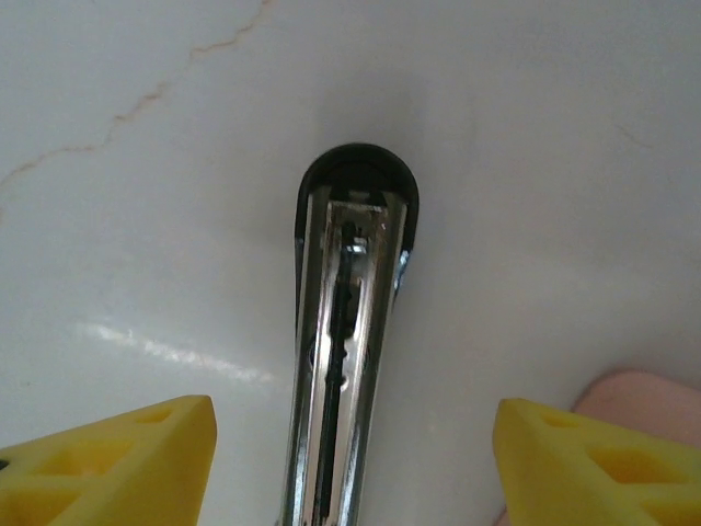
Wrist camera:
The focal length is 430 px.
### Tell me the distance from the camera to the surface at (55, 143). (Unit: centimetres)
roughly 12.1 centimetres

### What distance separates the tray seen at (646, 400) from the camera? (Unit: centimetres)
roughly 13.3 centimetres

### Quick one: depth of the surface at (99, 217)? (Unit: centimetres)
roughly 12.7 centimetres

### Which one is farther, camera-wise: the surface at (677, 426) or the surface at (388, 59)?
the surface at (677, 426)

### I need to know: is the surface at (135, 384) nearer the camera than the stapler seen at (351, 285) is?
no

